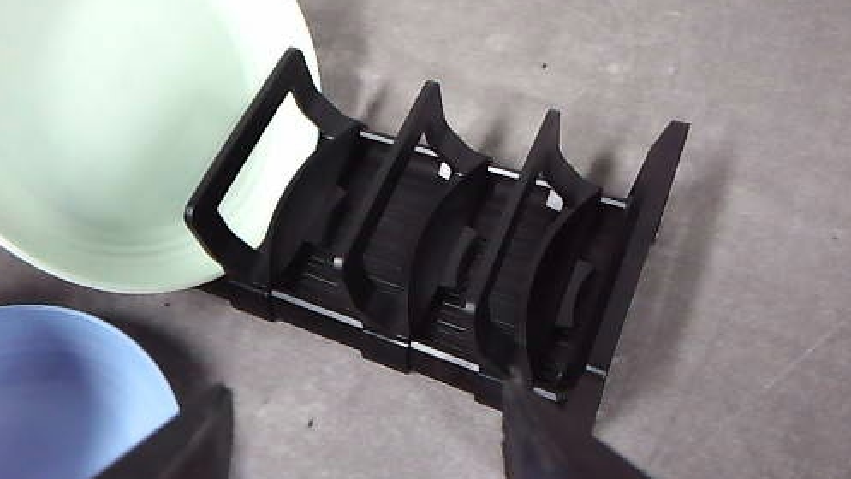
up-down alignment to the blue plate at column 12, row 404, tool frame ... down by 14.7 centimeters
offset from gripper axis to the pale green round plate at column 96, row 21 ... left by 12.7 centimeters / up by 2.9 centimeters
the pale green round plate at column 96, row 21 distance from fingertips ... 30.3 centimeters
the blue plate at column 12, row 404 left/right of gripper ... left
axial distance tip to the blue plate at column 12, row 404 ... 21.6 centimeters
